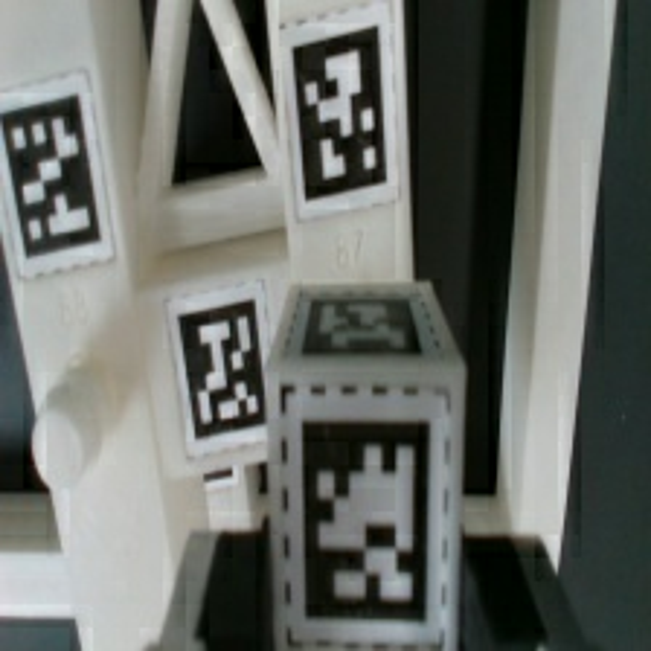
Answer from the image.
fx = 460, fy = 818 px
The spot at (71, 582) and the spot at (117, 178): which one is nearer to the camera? the spot at (117, 178)
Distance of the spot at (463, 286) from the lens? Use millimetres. 216 mm
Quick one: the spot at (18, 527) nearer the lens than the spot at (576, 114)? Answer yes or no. no
